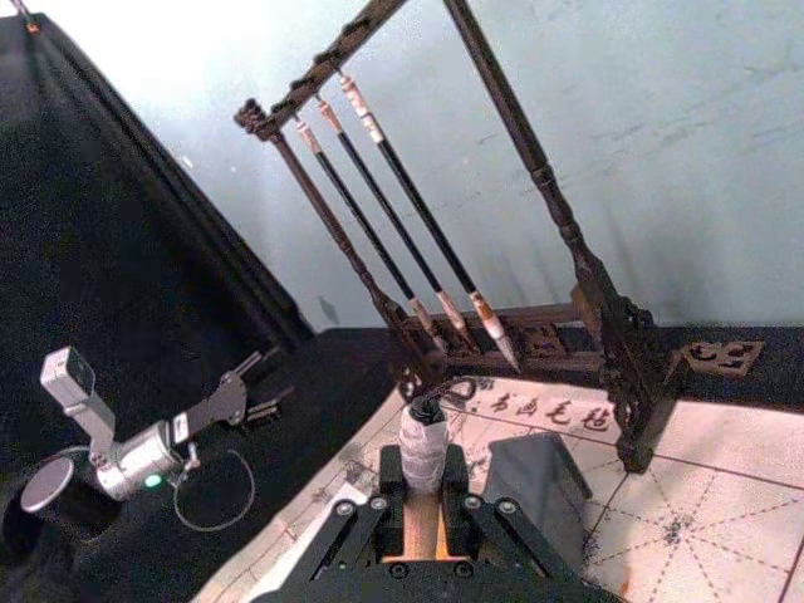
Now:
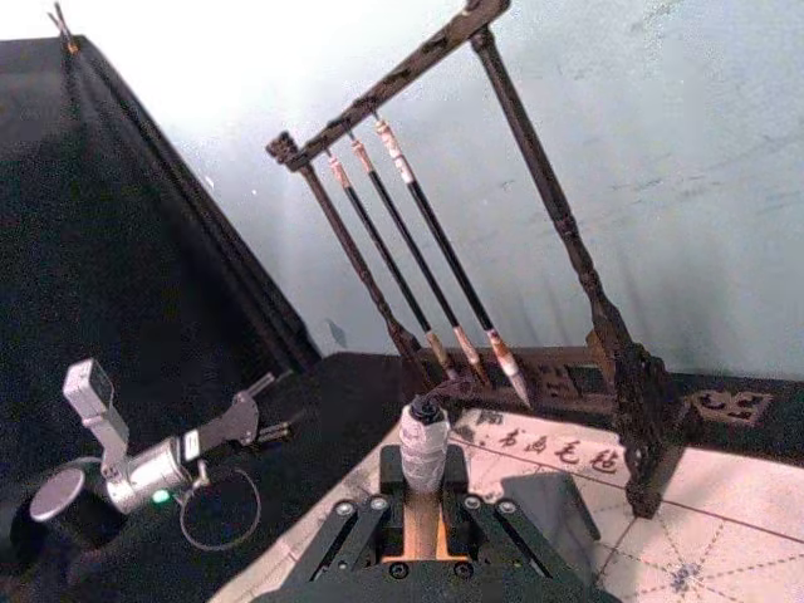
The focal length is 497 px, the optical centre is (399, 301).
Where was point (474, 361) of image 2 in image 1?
[459, 326]
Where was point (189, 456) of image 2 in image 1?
[178, 439]
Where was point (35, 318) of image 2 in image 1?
[19, 311]
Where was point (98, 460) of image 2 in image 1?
[86, 448]
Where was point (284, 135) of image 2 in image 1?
[251, 102]
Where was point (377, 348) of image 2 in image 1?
[366, 322]
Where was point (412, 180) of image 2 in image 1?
[382, 139]
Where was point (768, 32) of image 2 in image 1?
out of view
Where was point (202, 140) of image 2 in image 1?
[176, 118]
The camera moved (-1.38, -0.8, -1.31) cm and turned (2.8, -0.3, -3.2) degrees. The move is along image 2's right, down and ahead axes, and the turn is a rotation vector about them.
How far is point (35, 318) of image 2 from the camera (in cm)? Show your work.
In image 1: (19, 311)
Lens distortion: small
Corrected for the turn = (19, 311) rotated by (-2.8, 0.3, 3.2) degrees = (22, 314)
Disparity in x = 22 - 35 = -13 px
Pixels from centre = 22 - 399 = -377 px
Depth = (focal length * move right - pixels from centre * move ahead) / disparity = (497 * (-1.38) - (-377) * (-1.31)) / (-13) = (-685.86 - 493.87) / (-13) = -1179.73 / (-13) = 90.7 cm
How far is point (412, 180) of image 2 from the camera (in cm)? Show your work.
In image 1: (382, 139)
Lens distortion: small
Corrected for the turn = (382, 139) rotated by (-2.8, 0.3, 3.2) degrees = (393, 165)
Disparity in x = 393 - 412 = -19 px
Pixels from centre = 393 - 399 = -6 px
Depth = (focal length * move right - pixels from centre * move ahead) / disparity = (497 * (-1.38) - (-6) * (-1.31)) / (-19) = (-685.86 - 7.86) / (-19) = -693.72 / (-19) = 36.5 cm
